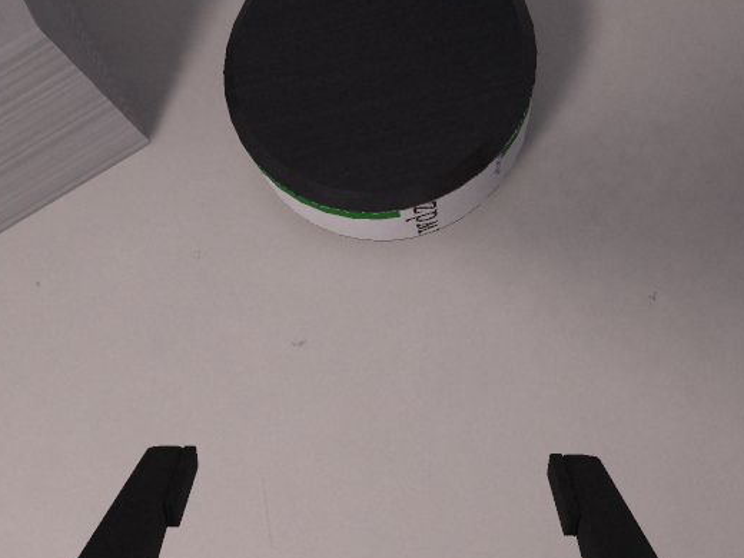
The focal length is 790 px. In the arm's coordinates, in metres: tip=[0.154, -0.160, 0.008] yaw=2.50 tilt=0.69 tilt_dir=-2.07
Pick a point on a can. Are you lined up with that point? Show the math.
Can: at (382, 82)
Going straight down, the gripper lands at: (410, 463)
Gap right in the picture ≈ -0.006 m
Gap up in the picture ≈ 0.098 m
Picture right, in the arm's axes = (cos(yaw), sin(yaw)) = (cos(2.50), sin(2.50)) = (-0.801, 0.598)
Picture up, in the arm's axes = (-sin(yaw), cos(yaw)) = (-0.598, -0.801)
Move = gap right · picture right + gap up · picture up = -0.006 · (-0.801, 0.598) + 0.098 · (-0.598, -0.801) = (-0.054, -0.082) m
Goal = tip + move = (0.154, -0.160) + (-0.054, -0.082) = (0.100, -0.242) m
Length of the move = √((-0.054)² + (-0.082)²) = 0.098 m
Lined up (within 0.02 m)? 0.098 ≥ 0.02, so no
